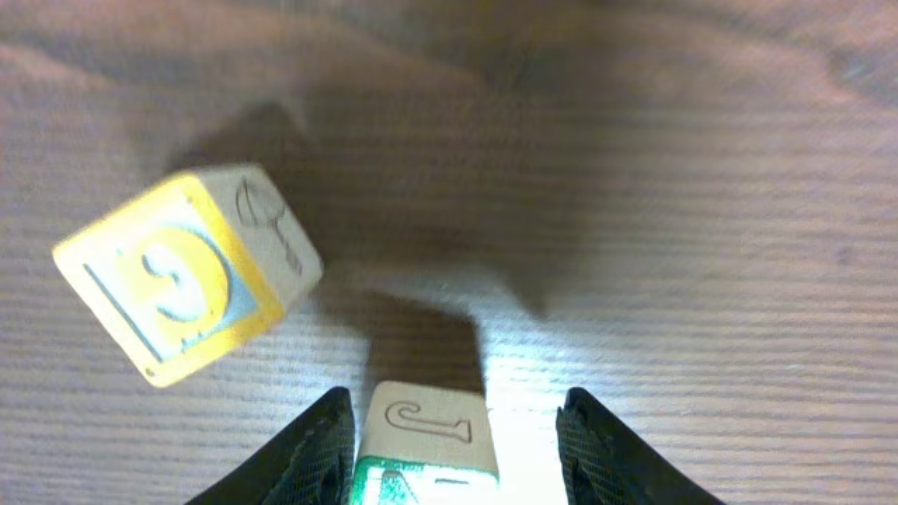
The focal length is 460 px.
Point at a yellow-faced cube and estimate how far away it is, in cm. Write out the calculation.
Pixel: (188, 268)
Endpoints: (147, 192), (237, 344)
Size in pixels = √((237 - 147)² + (344 - 192)²) = 177 px
Real size ≈ 3.0 cm
Depth = focal length × real size / size in pixels = 460 × 3.0 / 177 = 7.8 cm
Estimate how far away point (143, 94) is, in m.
0.101
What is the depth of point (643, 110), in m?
0.105
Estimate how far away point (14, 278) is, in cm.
10.9
